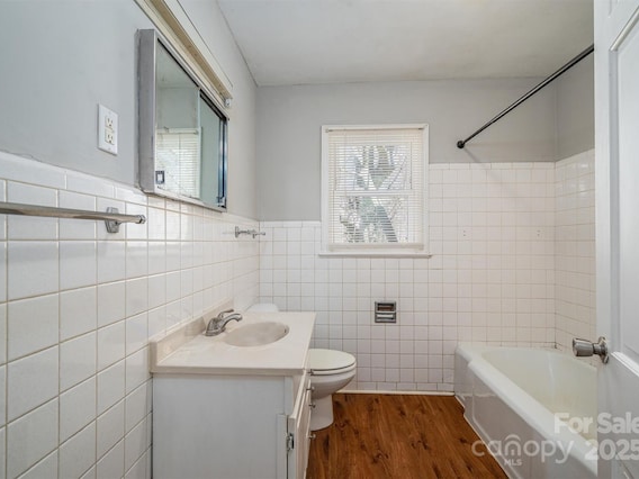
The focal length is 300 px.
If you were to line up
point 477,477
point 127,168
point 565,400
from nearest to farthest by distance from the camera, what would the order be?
point 127,168
point 477,477
point 565,400

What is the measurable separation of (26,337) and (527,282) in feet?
9.29

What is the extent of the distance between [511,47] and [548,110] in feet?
2.20

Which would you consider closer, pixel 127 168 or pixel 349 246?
pixel 127 168

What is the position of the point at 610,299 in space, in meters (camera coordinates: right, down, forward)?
(0.72, 0.15, 0.76)

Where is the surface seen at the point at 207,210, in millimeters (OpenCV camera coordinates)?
(-554, -141, 1444)

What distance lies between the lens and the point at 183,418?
3.31ft

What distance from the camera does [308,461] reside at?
1.62 metres

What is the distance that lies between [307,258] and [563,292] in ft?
6.35

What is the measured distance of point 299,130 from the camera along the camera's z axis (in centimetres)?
243

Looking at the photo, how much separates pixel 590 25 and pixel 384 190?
1.55 metres

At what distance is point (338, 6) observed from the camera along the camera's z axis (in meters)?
1.64

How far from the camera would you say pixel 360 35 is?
6.13ft

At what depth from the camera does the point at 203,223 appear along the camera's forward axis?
138 cm

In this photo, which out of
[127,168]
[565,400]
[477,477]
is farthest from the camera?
[565,400]

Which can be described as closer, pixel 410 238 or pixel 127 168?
pixel 127 168

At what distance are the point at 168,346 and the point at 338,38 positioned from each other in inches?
78.2

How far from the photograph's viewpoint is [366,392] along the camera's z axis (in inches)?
92.9

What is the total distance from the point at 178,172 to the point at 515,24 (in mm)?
2129

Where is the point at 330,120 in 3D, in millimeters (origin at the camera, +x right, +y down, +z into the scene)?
(82, -967, 2418)

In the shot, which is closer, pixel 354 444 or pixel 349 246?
pixel 354 444

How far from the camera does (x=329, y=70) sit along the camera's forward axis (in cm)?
224

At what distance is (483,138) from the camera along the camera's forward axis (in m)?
2.39
